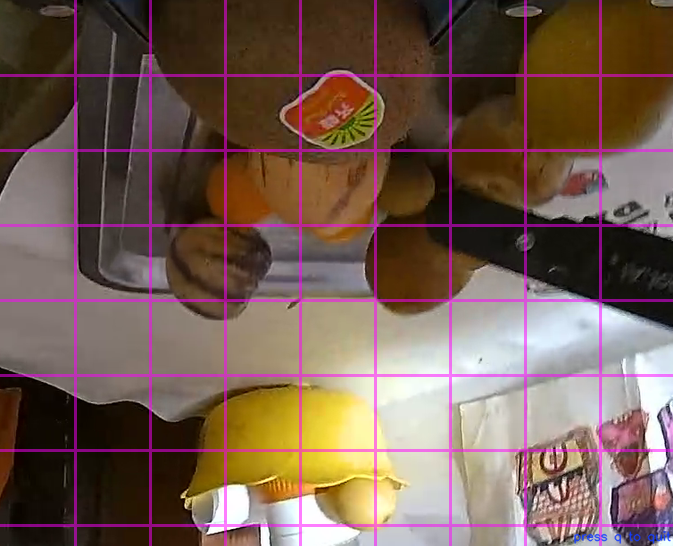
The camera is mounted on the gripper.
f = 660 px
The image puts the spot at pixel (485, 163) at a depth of 245 millimeters.
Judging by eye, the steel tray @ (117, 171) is 263 millimeters from the camera.
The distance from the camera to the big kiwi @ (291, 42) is 105 millimeters.
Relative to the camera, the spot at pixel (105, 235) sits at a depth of 303 millimeters.
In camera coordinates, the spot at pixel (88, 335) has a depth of 467 millimeters.
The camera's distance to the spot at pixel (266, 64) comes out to 107 millimeters.
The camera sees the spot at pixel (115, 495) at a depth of 766 millimeters.
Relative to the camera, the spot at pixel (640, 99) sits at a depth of 194 millimeters.
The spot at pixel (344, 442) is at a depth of 566 millimeters.
